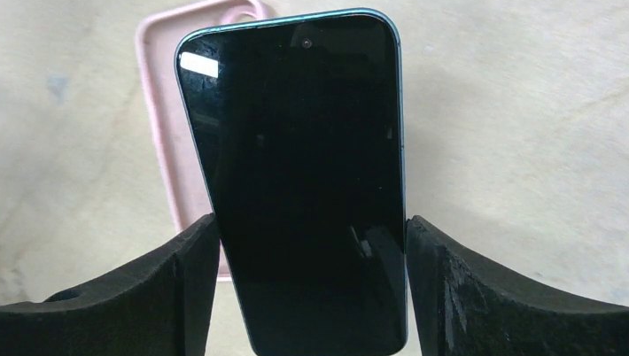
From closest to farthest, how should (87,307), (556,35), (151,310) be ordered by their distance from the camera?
(87,307) → (151,310) → (556,35)

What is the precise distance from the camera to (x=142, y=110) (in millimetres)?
230

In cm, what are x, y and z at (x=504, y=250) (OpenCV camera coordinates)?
(9.6, 3.7, 19.2)

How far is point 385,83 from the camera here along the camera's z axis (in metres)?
0.121

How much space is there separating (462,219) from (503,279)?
0.116 metres

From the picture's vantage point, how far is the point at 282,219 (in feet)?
0.463

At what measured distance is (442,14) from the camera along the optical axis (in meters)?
0.182

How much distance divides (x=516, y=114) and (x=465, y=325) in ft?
0.424

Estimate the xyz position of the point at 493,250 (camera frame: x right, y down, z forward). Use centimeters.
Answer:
(9.1, 3.7, 19.4)

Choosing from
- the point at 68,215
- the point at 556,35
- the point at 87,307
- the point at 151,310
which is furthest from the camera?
the point at 68,215

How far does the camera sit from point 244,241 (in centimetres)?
14.5

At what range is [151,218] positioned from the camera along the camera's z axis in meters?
0.241

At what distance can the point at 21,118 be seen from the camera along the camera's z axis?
252 millimetres

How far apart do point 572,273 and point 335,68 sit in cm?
16.0

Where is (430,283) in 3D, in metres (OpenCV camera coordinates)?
(0.035, 0.032, 0.113)

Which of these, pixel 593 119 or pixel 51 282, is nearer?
pixel 593 119

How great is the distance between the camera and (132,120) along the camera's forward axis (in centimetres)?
23.2

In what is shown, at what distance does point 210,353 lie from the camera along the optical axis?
0.812 ft

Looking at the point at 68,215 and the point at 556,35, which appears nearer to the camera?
the point at 556,35

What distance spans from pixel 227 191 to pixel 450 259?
79 mm

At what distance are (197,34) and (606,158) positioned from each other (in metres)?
0.183

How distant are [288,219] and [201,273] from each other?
3.6cm

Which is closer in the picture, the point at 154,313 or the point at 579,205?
the point at 154,313
